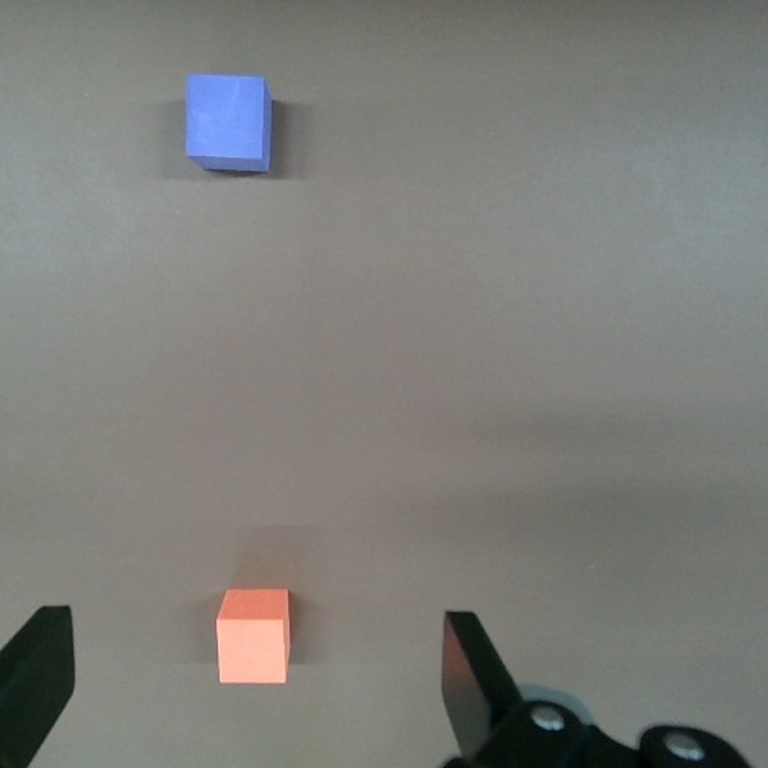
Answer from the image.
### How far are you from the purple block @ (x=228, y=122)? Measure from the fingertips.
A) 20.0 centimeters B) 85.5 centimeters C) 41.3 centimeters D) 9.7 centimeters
C

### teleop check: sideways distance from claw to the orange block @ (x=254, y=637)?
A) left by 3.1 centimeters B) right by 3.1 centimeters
A

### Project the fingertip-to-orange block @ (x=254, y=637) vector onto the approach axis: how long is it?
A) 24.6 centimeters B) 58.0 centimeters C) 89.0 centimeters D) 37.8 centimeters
D

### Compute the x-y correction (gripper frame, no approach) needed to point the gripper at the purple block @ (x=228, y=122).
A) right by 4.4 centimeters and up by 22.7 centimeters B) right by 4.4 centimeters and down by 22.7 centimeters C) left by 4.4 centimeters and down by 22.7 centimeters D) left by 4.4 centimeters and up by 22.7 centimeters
D

